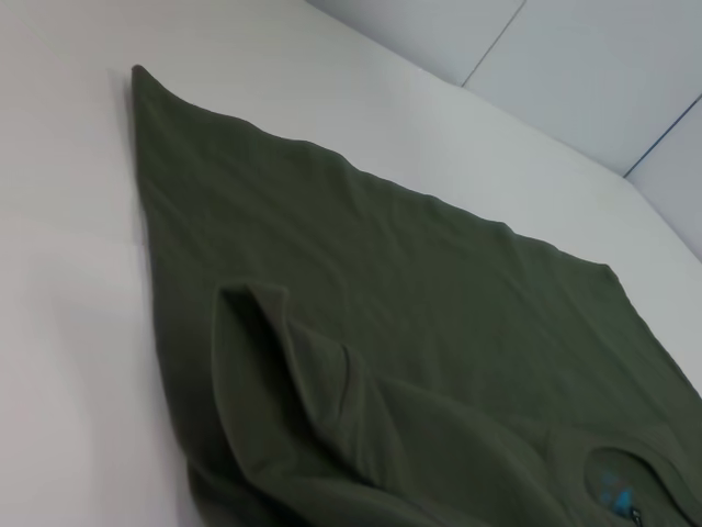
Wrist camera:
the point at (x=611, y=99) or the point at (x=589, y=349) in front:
point at (x=589, y=349)
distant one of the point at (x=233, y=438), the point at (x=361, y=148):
point at (x=361, y=148)
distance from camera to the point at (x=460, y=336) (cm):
43.1
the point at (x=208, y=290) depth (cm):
32.5
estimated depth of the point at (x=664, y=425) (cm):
50.3
